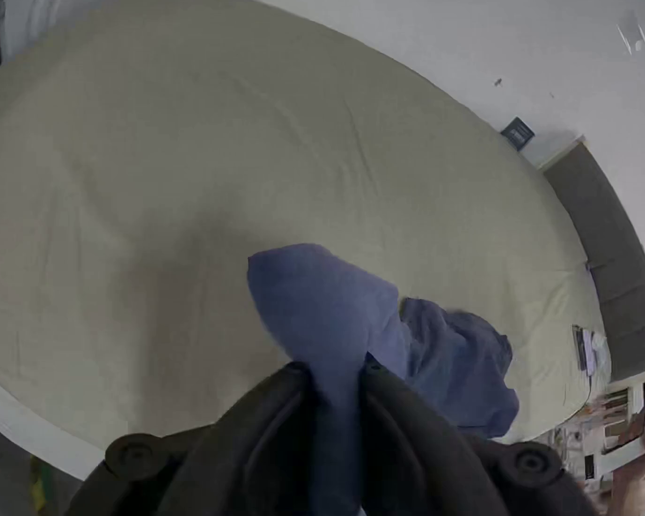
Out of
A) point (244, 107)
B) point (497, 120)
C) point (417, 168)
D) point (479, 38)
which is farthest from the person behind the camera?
point (497, 120)

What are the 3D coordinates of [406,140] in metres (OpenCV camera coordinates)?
(0.170, -0.242, 0.492)

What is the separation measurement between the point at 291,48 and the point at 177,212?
53.1 centimetres

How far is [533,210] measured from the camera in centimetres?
68.1

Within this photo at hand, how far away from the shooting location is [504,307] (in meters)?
0.405

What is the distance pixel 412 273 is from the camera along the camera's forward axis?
34.0 cm

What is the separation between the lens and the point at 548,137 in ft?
3.109

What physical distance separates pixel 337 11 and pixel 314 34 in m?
0.216

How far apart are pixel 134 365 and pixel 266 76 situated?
47.9cm

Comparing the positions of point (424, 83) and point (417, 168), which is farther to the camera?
point (424, 83)

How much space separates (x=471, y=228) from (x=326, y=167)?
303 mm

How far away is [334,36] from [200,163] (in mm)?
778

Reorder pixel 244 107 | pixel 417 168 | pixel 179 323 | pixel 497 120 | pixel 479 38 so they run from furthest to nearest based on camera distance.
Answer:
pixel 497 120, pixel 479 38, pixel 417 168, pixel 244 107, pixel 179 323

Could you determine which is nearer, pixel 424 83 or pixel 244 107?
pixel 244 107

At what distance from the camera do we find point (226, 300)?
0.239 m

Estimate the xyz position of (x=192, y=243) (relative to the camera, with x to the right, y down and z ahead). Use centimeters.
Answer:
(-12.9, -1.3, 24.5)

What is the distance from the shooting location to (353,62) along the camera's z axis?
1.983 ft

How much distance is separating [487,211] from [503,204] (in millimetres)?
124

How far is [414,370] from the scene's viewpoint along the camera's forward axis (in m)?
0.255

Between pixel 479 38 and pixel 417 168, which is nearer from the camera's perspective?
pixel 417 168

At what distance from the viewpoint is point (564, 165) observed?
92.2 cm

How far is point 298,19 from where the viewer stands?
2.199ft

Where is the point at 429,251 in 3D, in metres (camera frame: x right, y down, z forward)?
(0.158, -0.008, 0.372)
